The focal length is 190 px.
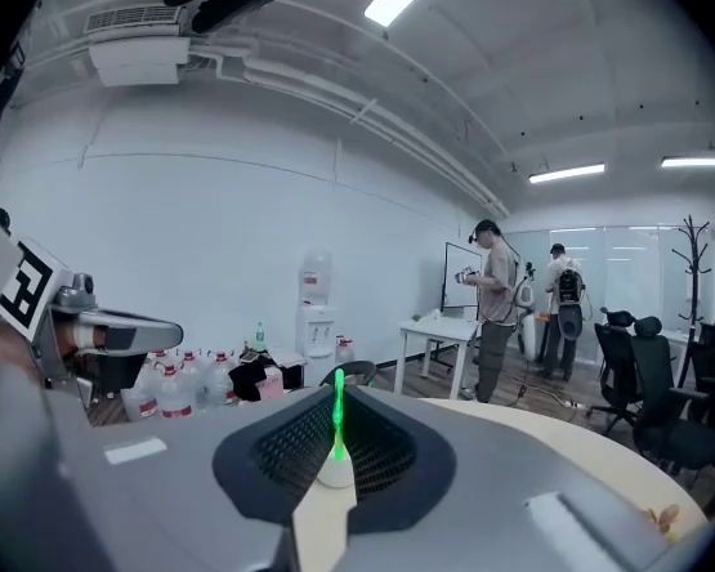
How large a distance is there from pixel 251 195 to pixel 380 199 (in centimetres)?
144.7

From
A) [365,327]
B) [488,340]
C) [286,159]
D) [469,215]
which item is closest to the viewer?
[488,340]

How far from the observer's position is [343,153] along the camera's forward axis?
6.416ft

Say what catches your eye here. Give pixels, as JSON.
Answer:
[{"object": "stick", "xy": [339, 412]}]

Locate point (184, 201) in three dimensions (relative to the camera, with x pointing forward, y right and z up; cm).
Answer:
(119.6, -141.3, 71.5)

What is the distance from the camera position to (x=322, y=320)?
1623mm

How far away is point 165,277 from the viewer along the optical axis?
3.777 ft

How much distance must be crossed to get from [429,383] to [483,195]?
3132 mm

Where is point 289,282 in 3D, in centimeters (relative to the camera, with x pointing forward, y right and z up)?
(171.7, -62.6, 3.2)

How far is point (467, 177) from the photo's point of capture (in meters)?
2.434

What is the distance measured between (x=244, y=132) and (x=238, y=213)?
2.753 feet

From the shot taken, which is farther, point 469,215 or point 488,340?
point 469,215

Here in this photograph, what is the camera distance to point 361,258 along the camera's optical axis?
83.70 inches

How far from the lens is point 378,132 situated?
177.1 cm

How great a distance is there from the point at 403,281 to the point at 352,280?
0.780 m

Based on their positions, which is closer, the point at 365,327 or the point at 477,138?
the point at 365,327

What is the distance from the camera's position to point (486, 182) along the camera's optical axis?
3.311 metres

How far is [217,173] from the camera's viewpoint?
131.4cm
